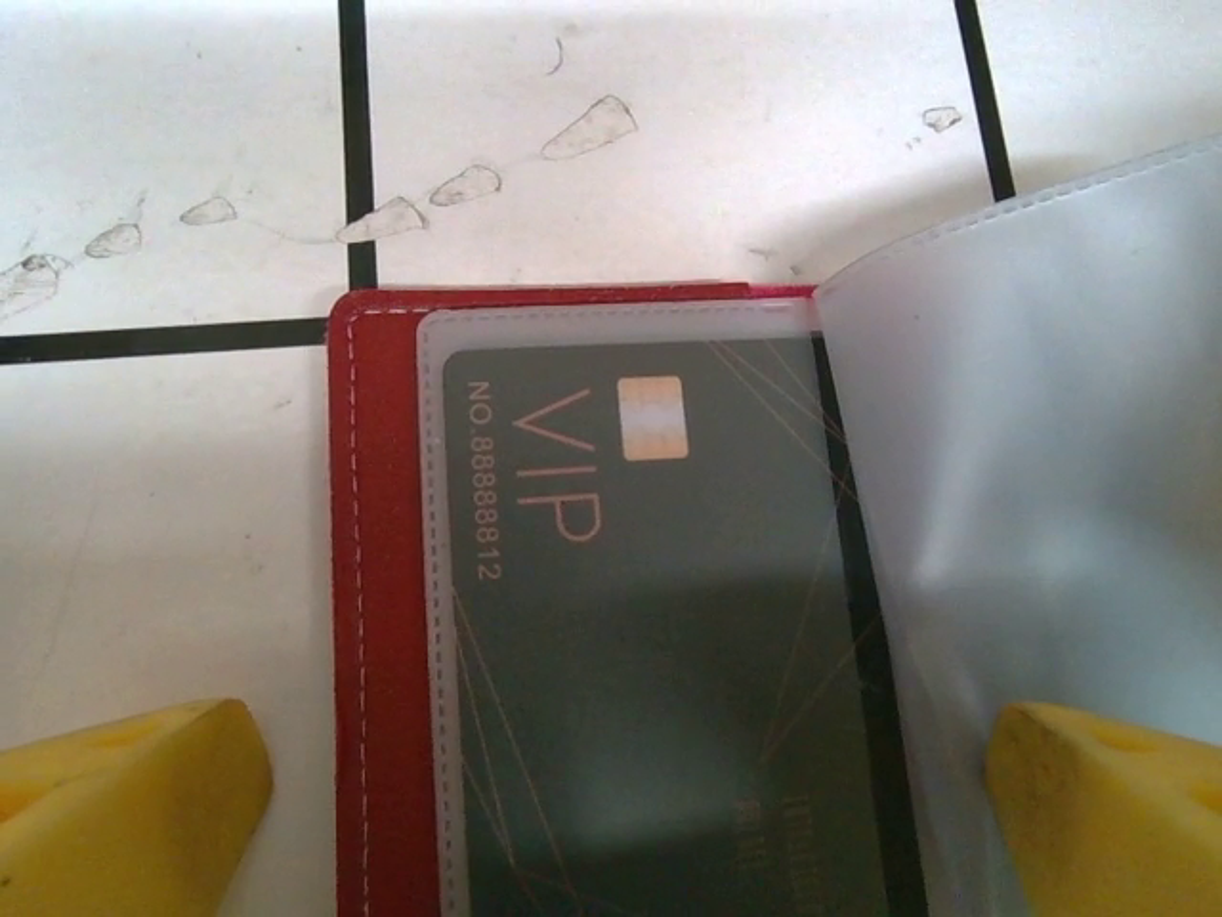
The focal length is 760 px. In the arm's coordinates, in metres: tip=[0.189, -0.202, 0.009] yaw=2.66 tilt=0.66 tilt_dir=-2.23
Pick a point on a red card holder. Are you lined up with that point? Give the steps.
Red card holder: pixel (382, 614)
Spot straight below the gripper: (618, 738)
Error right in the picture: about -0.029 m
Error up in the picture: about 0.015 m
Picture right, in the arm's axes = (cos(yaw), sin(yaw)) = (cos(2.66), sin(2.66)) = (-0.886, 0.463)
Picture up, in the arm's axes = (-sin(yaw), cos(yaw)) = (-0.463, -0.886)
Move = error right * picture right + error up * picture up = -0.029 * (-0.886, 0.463) + 0.015 * (-0.463, -0.886) = (0.019, -0.027) m
New position = tip + move = (0.189, -0.202) + (0.019, -0.027) = (0.208, -0.229) m
Distance to move = sqrt(0.019^2 + (-0.027)^2) = 0.033 m
Lined up (within 0.02 m)? 0.033 >= 0.02, so no
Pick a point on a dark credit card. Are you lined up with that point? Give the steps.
Dark credit card: pixel (650, 629)
Spot straight below the gripper: (618, 738)
Error right in the picture: about 0.003 m
Error up in the picture: about 0.013 m
Picture right, in the arm's axes = (cos(yaw), sin(yaw)) = (cos(2.66), sin(2.66)) = (-0.886, 0.463)
Picture up, in the arm's axes = (-sin(yaw), cos(yaw)) = (-0.463, -0.886)
Move = error right * picture right + error up * picture up = 0.003 * (-0.886, 0.463) + 0.013 * (-0.463, -0.886) = (-0.009, -0.010) m
New position = tip + move = (0.189, -0.202) + (-0.009, -0.010) = (0.180, -0.212) m
Distance to move = sqrt((-0.009)^2 + (-0.010)^2) = 0.013 m
Lined up (within 0.02 m)? 0.013 < 0.02, so yes
